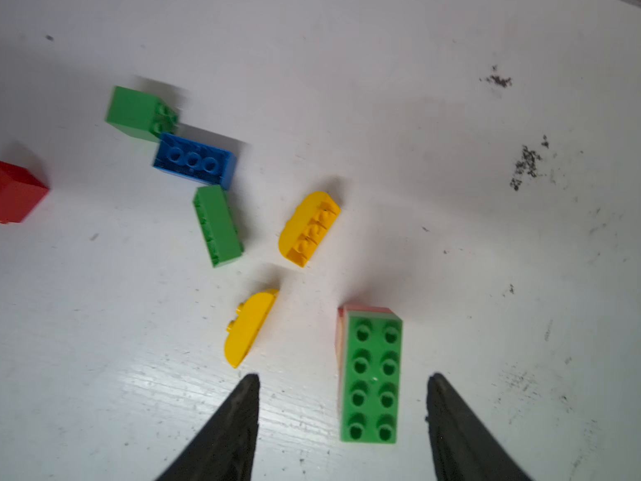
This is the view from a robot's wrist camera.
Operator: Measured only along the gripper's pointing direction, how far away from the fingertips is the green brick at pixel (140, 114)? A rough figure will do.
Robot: about 195 millimeters
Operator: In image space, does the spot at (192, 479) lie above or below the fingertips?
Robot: below
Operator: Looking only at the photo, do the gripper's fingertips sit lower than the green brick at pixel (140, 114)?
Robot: yes
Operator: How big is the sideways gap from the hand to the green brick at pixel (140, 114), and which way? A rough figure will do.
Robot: left: 180 millimeters
